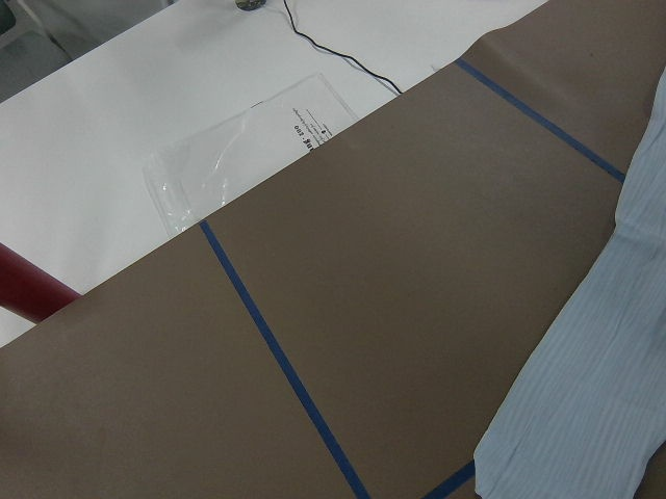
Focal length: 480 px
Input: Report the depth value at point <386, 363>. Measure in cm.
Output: 46.4 centimeters
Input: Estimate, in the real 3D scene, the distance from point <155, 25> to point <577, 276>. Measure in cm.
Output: 98.3 centimeters
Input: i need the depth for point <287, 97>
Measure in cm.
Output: 83.6 centimeters
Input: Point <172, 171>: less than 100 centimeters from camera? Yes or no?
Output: yes
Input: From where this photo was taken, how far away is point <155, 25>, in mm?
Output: 1037 millimeters
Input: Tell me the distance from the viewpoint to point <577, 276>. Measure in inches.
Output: 18.4 inches
